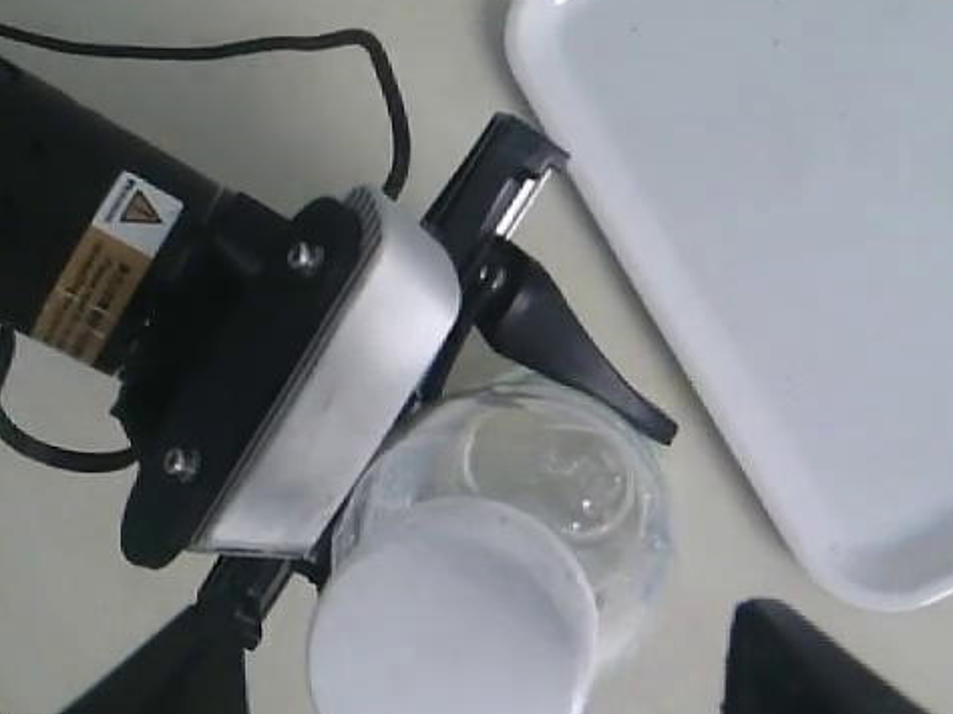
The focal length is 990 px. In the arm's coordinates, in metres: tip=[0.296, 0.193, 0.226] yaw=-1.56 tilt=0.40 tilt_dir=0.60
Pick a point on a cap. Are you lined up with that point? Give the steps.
Cap: pixel (449, 650)
Where the gripper would land: (509, 651)
Gap right in the picture ≈ -0.008 m
Gap up in the picture ≈ -0.001 m
Picture right, in the arm's axes = (cos(yaw), sin(yaw)) = (cos(-1.56), sin(-1.56)) = (0.011, -1.000)
Picture up, in the arm's axes = (-sin(yaw), cos(yaw)) = (1.000, 0.011)
Move = gap right × picture right + gap up × picture up = -0.008 × (0.011, -1.000) + (-0.001) × (1.000, 0.011) = (-0.001, 0.008) m
Target = tip + move = (0.296, 0.193) + (-0.001, 0.008) = (0.295, 0.201) m
Length of the move = √((-0.001)² + 0.008²) = 0.008 m
Lined up (within 0.02 m)? 0.008 < 0.02, so yes
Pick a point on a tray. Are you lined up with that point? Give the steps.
Tray: pixel (845, 218)
Where the gripper would land: (509, 651)
Gap right in the picture ≈ 0.073 m
Gap up in the picture ≈ 0.093 m
Picture right, in the arm's axes = (cos(yaw), sin(yaw)) = (cos(-1.56), sin(-1.56)) = (0.011, -1.000)
Picture up, in the arm's axes = (-sin(yaw), cos(yaw)) = (1.000, 0.011)
Move = gap right × picture right + gap up × picture up = 0.073 × (0.011, -1.000) + 0.093 × (1.000, 0.011) = (0.094, -0.072) m
Target = tip + move = (0.296, 0.193) + (0.094, -0.072) = (0.390, 0.121) m
Length of the move = √(0.094² + (-0.072)²) = 0.118 m
Lined up (within 0.02 m)? 0.118 ≥ 0.02, so no
